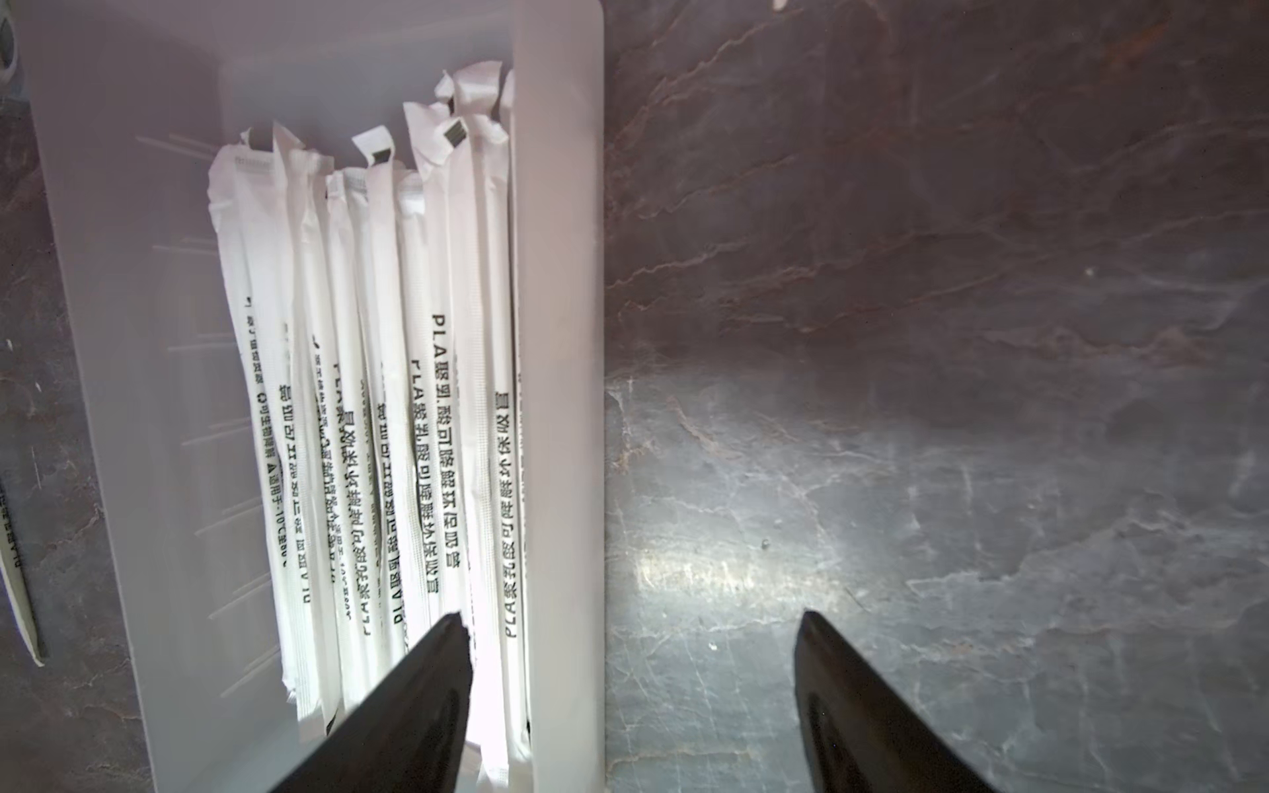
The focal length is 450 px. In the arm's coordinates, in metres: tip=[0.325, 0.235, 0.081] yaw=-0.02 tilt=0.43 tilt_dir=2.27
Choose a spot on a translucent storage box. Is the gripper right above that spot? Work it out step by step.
Translucent storage box: pixel (152, 78)
Where the gripper would land: (684, 513)
Gap right in the image ≈ -0.199 m
Gap up in the image ≈ 0.146 m
Image right, in the arm's axes = (cos(yaw), sin(yaw)) = (cos(-0.02), sin(-0.02)) = (1.000, -0.020)
Image up, in the arm's axes = (-sin(yaw), cos(yaw)) = (0.020, 1.000)
Move = gap right * image right + gap up * image up = -0.199 * (1.000, -0.020) + 0.146 * (0.020, 1.000) = (-0.196, 0.150) m
Goal = tip + move = (0.325, 0.235) + (-0.196, 0.150) = (0.129, 0.385) m
Distance to move = sqrt((-0.196)^2 + 0.150^2) = 0.247 m
Lined up (within 0.02 m)? 0.247 >= 0.02, so no
